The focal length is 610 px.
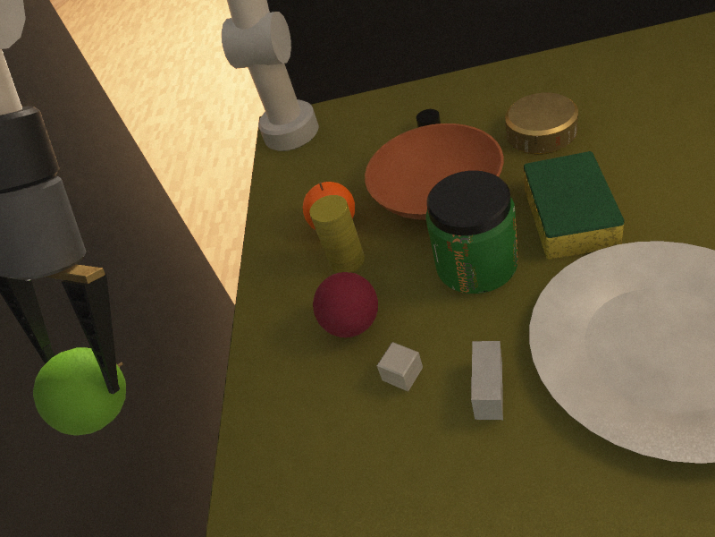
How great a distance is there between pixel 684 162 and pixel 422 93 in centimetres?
36.6

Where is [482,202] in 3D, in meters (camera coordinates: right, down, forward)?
(0.115, -0.061, 0.559)

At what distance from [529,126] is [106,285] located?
0.51 metres

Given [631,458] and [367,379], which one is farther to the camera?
[367,379]

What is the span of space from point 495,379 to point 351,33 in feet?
2.43

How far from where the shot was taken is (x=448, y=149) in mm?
756

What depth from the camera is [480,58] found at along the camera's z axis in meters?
1.09

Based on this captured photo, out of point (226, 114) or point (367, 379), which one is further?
point (226, 114)

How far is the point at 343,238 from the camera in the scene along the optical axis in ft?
2.09

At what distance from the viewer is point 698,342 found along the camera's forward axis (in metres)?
0.52

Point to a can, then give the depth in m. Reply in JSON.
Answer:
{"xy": [542, 123], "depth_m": 0.718}

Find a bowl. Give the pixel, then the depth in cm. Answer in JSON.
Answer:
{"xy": [427, 164], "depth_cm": 76.0}

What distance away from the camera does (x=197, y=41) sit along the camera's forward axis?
2637mm

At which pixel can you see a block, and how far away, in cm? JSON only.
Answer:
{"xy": [399, 366], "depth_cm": 54.6}

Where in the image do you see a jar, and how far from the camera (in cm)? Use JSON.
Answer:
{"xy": [473, 231], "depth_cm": 54.9}

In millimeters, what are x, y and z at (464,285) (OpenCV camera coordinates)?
(106, 17, 605)

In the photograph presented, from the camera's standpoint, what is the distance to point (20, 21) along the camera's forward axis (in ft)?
1.30

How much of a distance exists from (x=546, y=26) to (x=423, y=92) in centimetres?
32.8

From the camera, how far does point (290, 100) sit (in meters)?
0.83

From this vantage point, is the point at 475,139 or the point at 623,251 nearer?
the point at 623,251

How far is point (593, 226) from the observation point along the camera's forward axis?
590 mm
